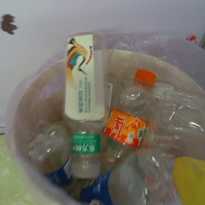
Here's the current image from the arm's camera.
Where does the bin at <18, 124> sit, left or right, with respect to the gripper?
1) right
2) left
2
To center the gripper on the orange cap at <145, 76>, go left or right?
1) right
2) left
1
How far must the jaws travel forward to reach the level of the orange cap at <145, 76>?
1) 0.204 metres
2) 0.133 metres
1
